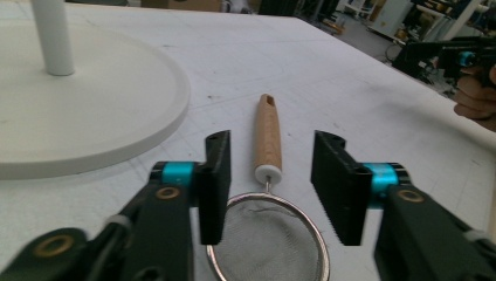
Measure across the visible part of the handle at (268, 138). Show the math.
True size ≈ 2.0 cm
Edges: (256, 138), (280, 138)
Apparent size = 280 − 256 = 24 px
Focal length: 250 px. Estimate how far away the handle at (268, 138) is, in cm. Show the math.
Distance from the camera = focal length × true size ÷ apparent size = 250 × 2.0 ÷ 24 = 20.8 cm
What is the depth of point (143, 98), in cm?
21.3
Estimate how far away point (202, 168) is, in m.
0.08
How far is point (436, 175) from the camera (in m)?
0.28
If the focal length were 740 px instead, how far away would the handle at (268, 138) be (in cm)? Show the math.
Distance from the camera = focal length × true size ÷ apparent size = 740 × 2.0 ÷ 24 = 61.7 cm
